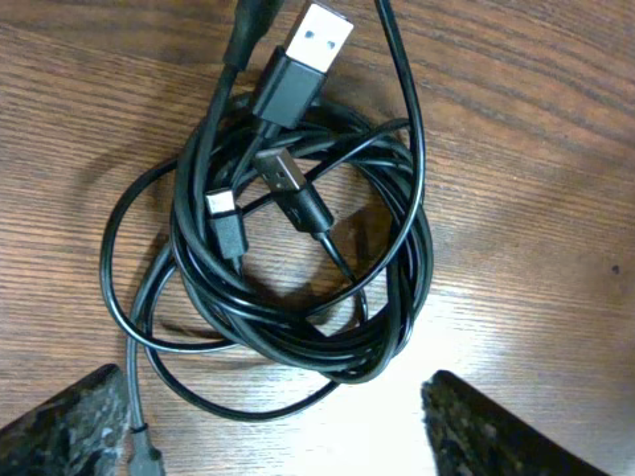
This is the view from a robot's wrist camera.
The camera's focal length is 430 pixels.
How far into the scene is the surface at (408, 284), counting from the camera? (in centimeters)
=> 14.9 centimeters
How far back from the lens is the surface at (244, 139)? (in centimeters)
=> 12.4 centimeters
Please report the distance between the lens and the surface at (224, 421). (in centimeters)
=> 16.7 centimeters
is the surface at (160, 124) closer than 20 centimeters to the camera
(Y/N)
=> Y
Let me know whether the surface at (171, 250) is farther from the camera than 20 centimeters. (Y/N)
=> N
